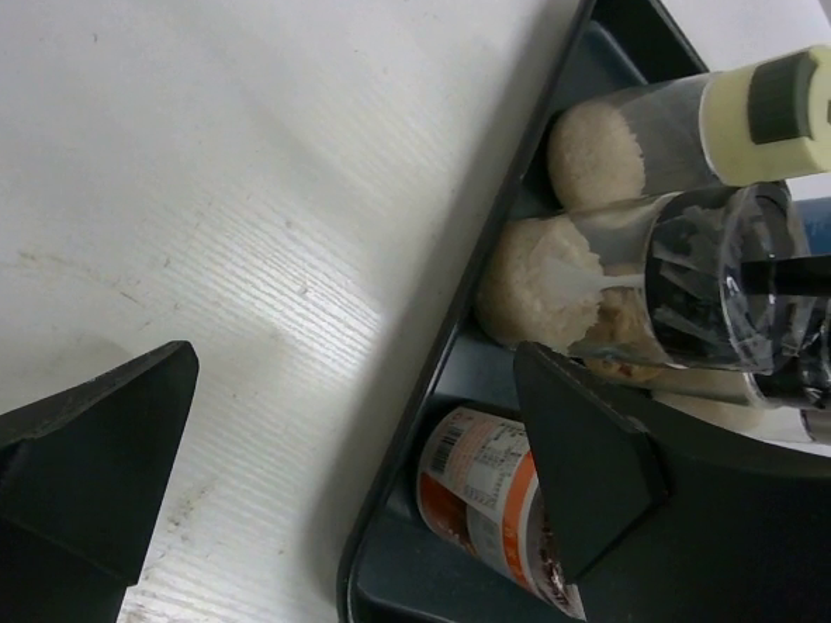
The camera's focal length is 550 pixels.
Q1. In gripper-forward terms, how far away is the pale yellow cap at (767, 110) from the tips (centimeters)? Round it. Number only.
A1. 9

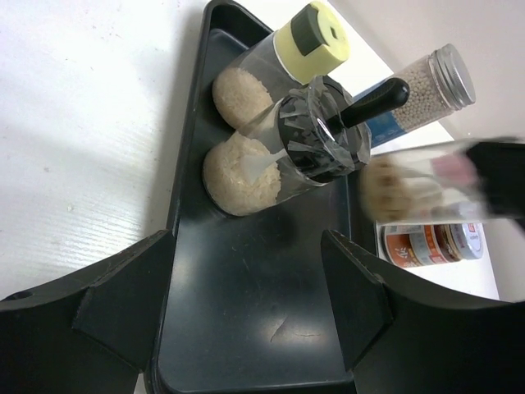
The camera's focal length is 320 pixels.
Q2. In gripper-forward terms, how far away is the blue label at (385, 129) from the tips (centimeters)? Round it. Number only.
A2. 17

